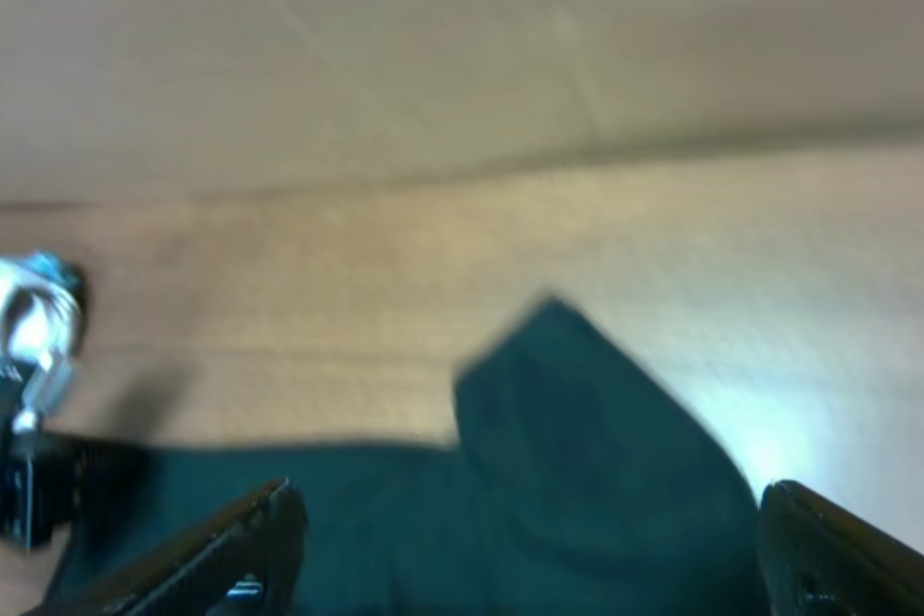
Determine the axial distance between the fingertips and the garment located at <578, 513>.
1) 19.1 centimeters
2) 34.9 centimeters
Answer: 1
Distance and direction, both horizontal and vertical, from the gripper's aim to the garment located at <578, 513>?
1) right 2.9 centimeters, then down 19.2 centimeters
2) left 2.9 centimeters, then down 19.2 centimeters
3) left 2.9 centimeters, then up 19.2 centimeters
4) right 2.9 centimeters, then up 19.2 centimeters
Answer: 1
